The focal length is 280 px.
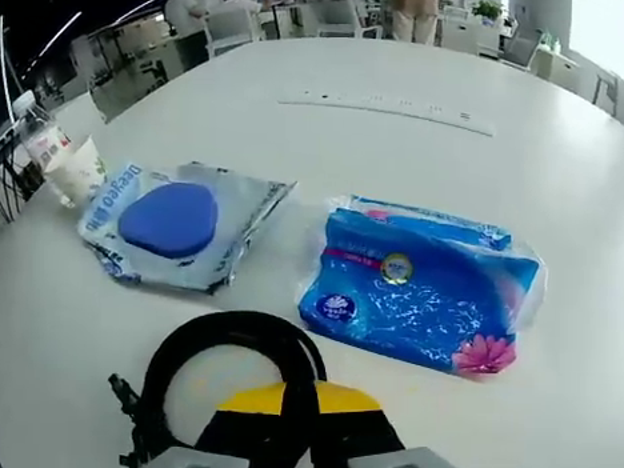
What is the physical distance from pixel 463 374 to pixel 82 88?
3.179 m

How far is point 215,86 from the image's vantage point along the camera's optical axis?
0.505 metres

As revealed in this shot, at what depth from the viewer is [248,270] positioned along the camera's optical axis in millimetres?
186

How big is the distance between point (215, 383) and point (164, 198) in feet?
0.566

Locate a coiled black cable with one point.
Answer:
(219, 359)

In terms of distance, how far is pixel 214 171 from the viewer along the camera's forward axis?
247 mm

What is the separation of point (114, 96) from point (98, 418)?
497.2 cm

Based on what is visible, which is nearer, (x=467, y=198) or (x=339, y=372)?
(x=339, y=372)

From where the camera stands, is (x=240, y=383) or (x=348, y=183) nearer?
(x=240, y=383)

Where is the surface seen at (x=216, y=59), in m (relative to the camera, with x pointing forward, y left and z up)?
(0.744, 0.292, 0.571)

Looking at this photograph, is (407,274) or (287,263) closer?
(407,274)

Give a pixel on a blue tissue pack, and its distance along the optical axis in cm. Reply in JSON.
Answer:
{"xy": [423, 303], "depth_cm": 14.6}

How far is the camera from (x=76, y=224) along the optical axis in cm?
25.3

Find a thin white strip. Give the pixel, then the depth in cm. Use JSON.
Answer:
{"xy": [386, 103], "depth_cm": 35.0}

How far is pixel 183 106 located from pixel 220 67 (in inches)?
11.18

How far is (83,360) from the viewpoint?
14.1 cm

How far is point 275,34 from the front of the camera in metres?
3.040

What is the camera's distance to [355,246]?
0.516 ft

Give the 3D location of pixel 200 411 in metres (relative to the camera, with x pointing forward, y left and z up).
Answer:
(0.123, 0.060, -0.097)

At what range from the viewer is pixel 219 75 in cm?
57.0
